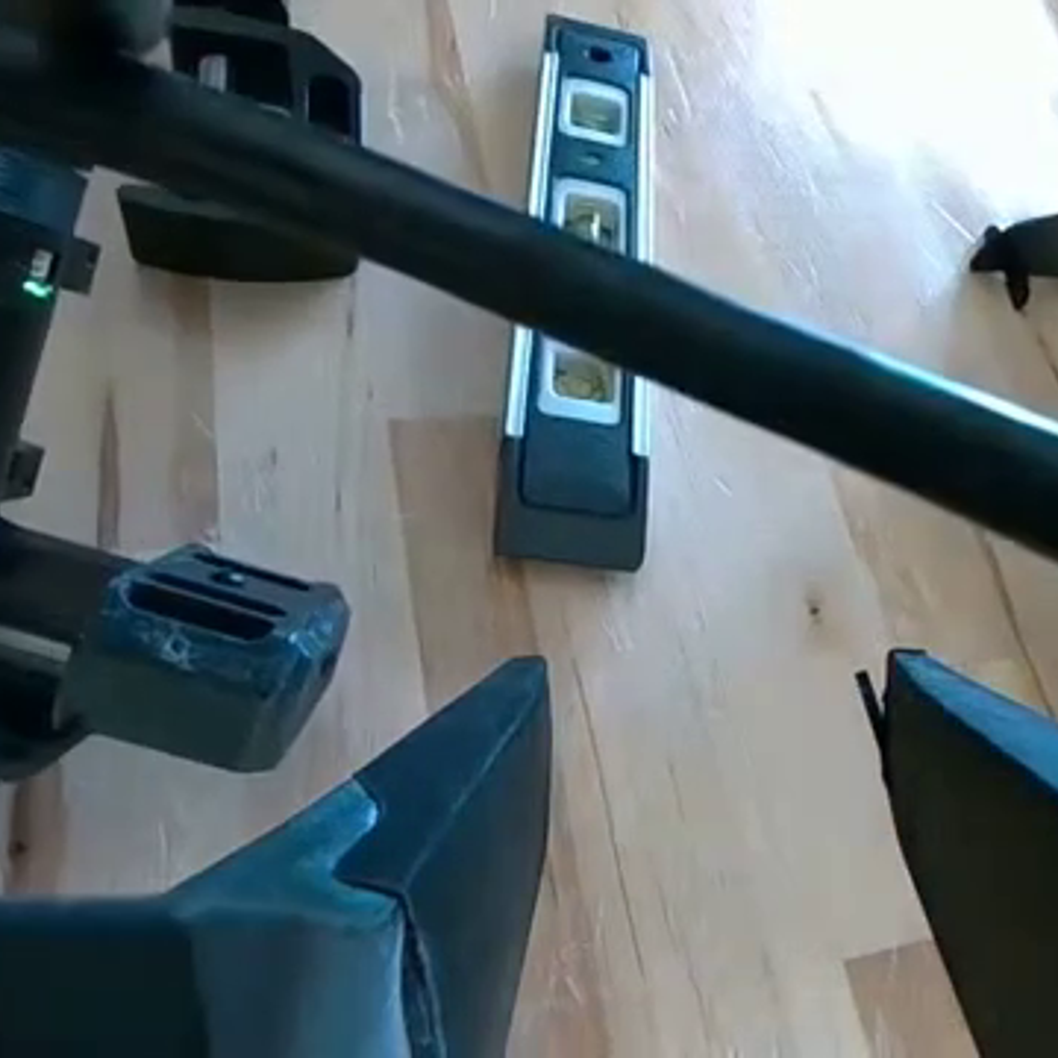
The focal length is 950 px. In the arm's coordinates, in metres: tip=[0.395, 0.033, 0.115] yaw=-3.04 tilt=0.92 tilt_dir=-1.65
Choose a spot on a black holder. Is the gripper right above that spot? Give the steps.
Black holder: at (192, 236)
Where the gripper would land: (543, 891)
Gap right in the picture ~ -0.109 m
Gap up in the picture ~ 0.160 m
Picture right, in the arm's axes = (cos(yaw), sin(yaw)) = (cos(-3.04), sin(-3.04)) = (-0.995, -0.101)
Picture up, in the arm's axes = (-sin(yaw), cos(yaw)) = (0.101, -0.995)
Move = gap right * picture right + gap up * picture up = -0.109 * (-0.995, -0.101) + 0.160 * (0.101, -0.995) = (0.125, -0.148) m
New position = tip + move = (0.395, 0.033) + (0.125, -0.148) = (0.520, -0.115) m
Distance to move = sqrt(0.125**2 + (-0.148)**2) = 0.194 m
Lined up (within 0.02 m)? 0.194 >= 0.02, so no
